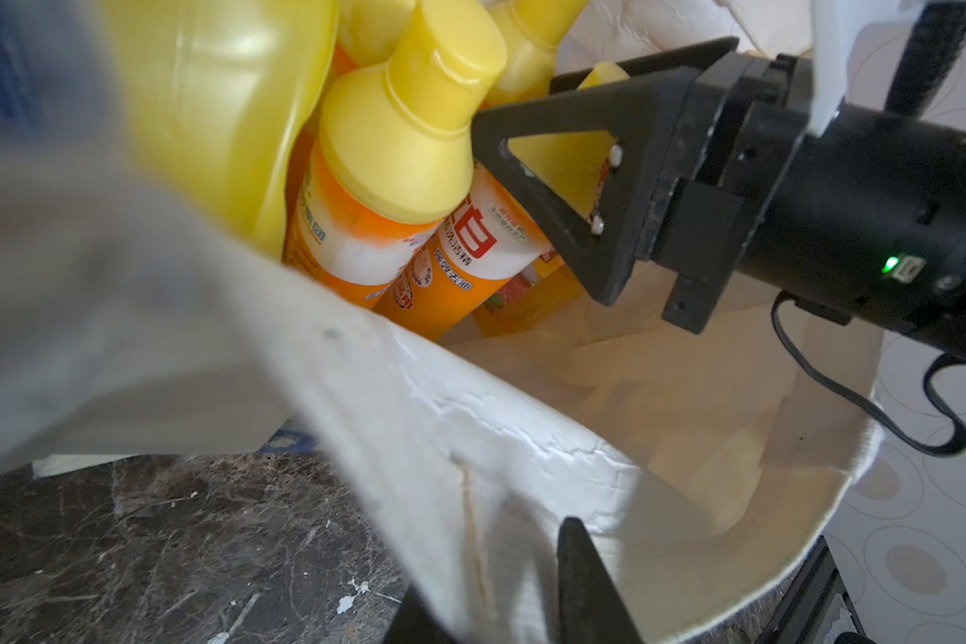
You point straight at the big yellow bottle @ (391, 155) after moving 1.4 in to the left and 2.7 in up.
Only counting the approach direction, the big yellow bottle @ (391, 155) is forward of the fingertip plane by 2.7 in.
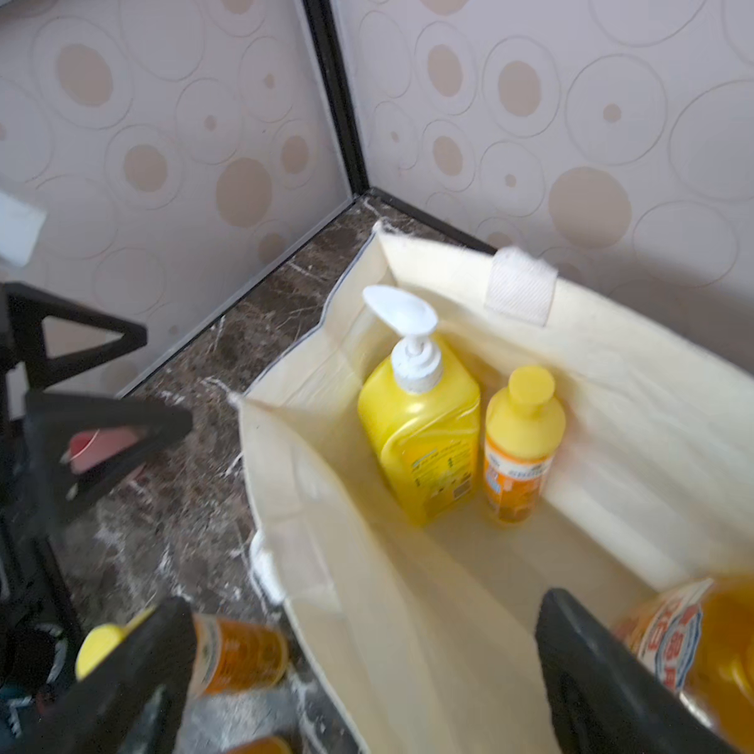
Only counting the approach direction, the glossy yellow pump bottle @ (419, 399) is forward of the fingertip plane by 7.8 in.
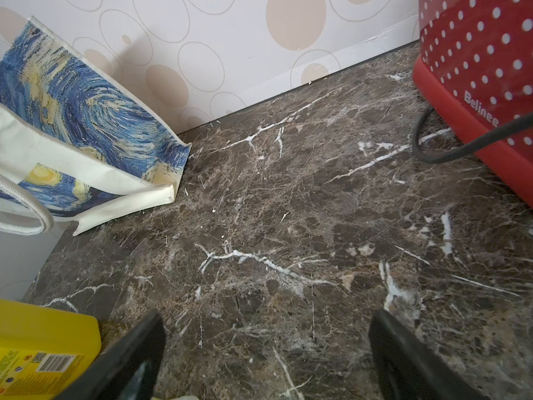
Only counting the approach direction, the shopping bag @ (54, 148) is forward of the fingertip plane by 9.7 in.
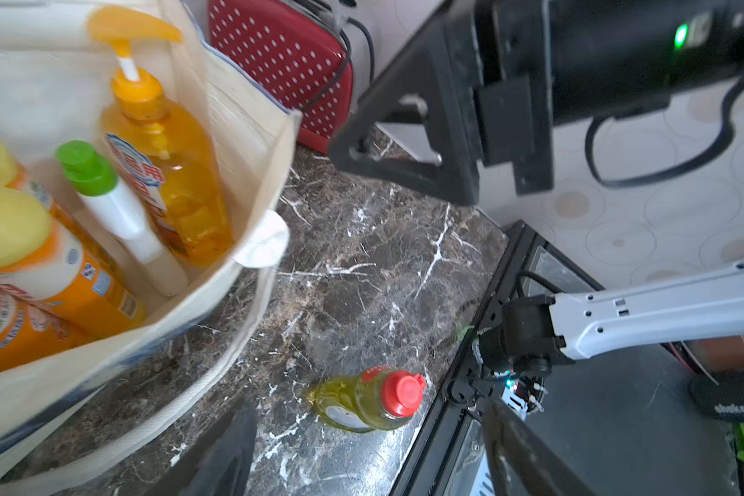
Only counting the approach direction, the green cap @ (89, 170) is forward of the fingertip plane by 6.4 in.
